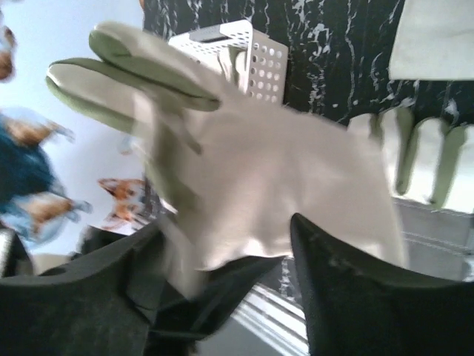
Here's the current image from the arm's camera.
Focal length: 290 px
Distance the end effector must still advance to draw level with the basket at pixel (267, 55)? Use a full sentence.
The along-axis distance from the fingertips to the basket at pixel (267, 55) works out to 28.9 centimeters.
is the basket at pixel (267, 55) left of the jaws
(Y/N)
N
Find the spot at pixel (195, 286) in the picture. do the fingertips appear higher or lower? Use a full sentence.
In the picture, the fingertips appear higher than the spot at pixel (195, 286).
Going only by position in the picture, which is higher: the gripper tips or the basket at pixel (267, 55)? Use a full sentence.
In the picture, the basket at pixel (267, 55) appears higher than the gripper tips.
